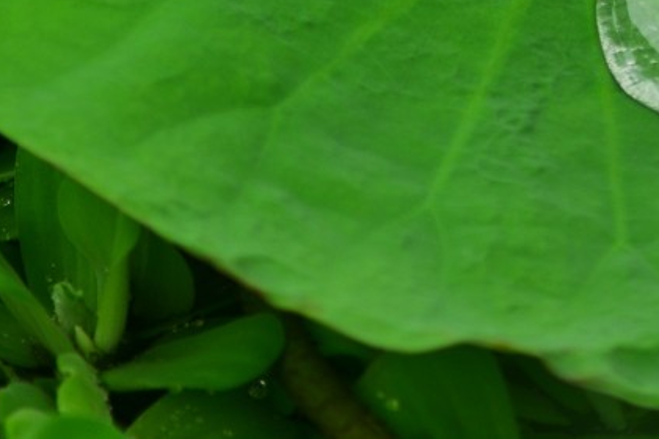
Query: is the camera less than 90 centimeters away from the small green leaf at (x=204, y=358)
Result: Yes.
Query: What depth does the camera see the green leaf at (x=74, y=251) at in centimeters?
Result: 38.6
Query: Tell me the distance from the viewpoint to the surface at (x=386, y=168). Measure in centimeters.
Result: 36.0
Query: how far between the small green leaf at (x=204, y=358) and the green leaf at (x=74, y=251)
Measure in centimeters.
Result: 3.6
